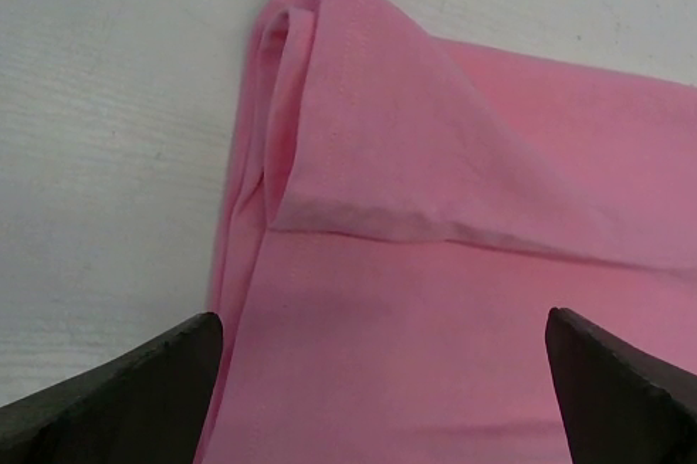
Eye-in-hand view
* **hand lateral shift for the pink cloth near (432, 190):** right 1.5 centimeters
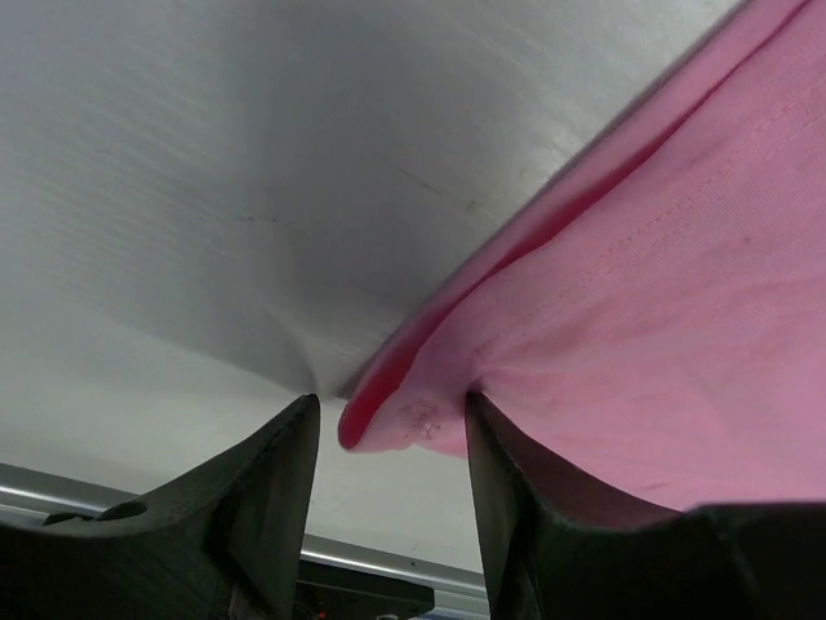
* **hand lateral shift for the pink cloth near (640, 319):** right 6.4 centimeters
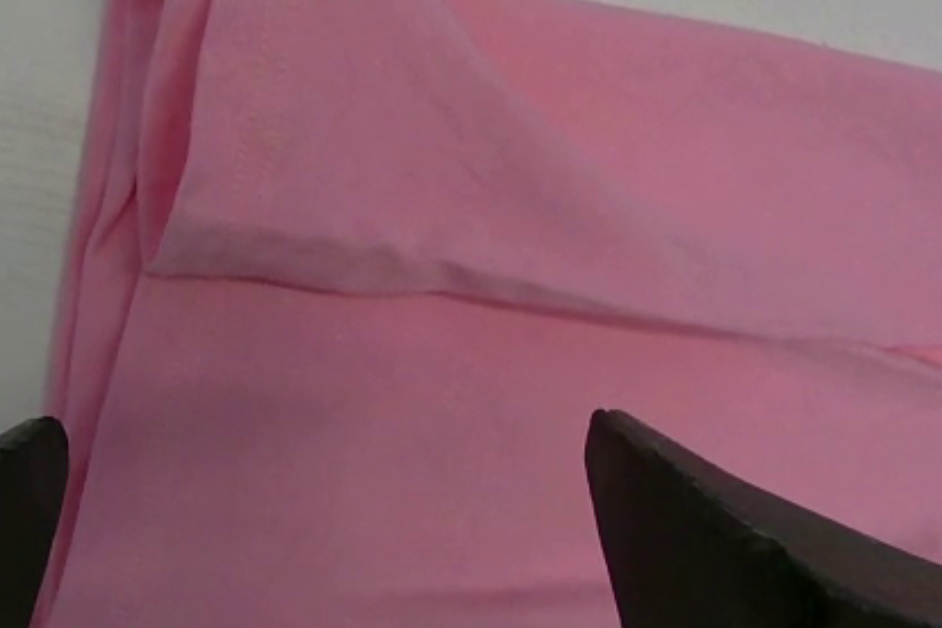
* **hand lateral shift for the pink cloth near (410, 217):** right 1.7 centimeters
